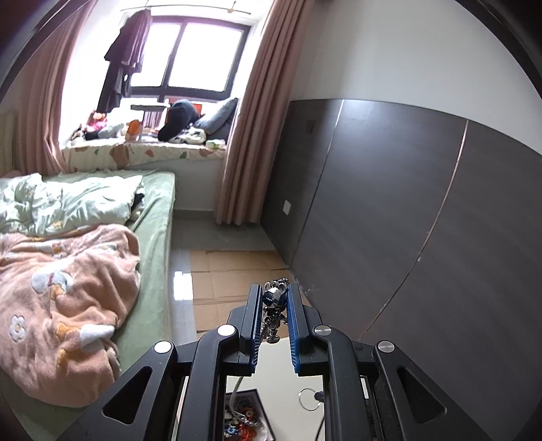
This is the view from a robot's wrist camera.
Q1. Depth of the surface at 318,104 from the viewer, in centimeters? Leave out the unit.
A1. 116.7

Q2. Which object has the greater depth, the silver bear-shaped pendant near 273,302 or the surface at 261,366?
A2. surface at 261,366

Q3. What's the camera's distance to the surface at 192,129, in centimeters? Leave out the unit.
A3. 168.2

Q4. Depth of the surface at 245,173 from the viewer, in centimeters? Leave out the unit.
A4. 158.7

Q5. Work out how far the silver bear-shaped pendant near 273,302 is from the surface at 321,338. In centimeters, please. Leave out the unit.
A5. 5.5

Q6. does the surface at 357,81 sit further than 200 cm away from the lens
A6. no

